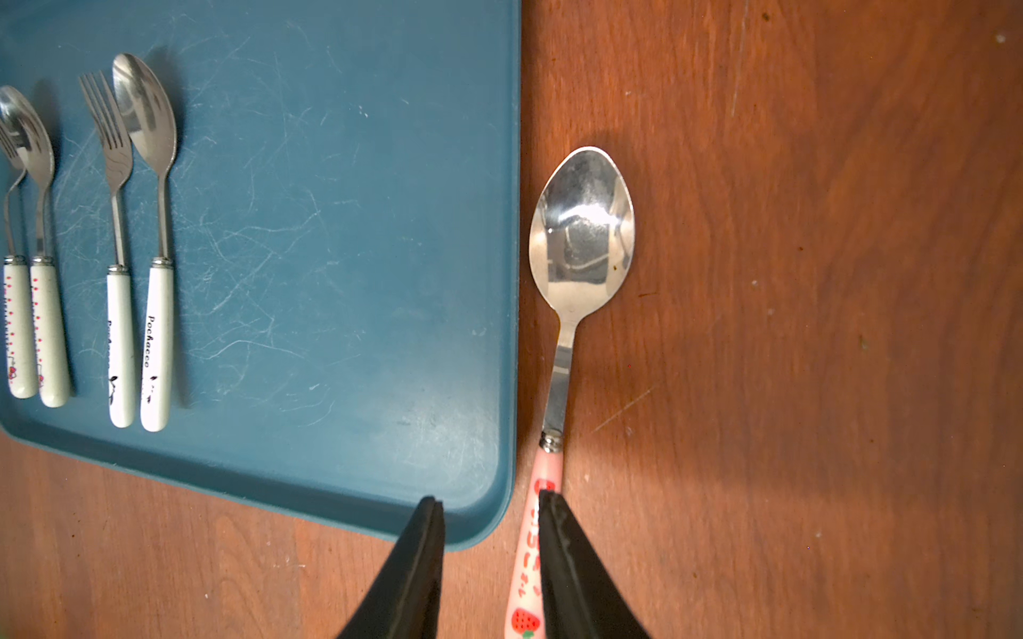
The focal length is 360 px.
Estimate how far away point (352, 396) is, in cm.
15.9
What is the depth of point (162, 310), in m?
0.183
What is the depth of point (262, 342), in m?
0.173
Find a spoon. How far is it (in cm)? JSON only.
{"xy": [584, 227], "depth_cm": 11.4}
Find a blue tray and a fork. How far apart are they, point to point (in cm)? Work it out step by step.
Blue tray: at (346, 171), depth ≈ 15.3 cm
Fork: at (122, 376), depth ≈ 19.2 cm
Difference across the image ≈ 16.3 cm
Depth difference = 19.2 − 15.3 = 3.9 cm
Distance = √(difference across the image² + depth difference²) = √(16.3² + 3.9²) = 16.8 cm
